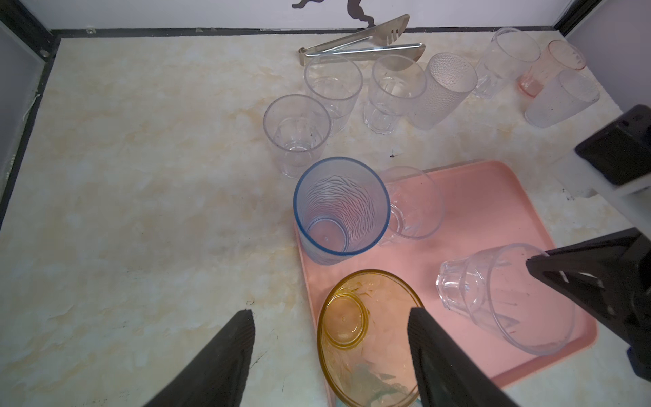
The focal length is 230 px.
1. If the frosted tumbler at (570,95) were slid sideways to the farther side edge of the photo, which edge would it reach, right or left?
Left
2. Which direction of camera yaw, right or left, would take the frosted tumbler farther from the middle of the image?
Left
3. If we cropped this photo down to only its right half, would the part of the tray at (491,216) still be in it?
Yes
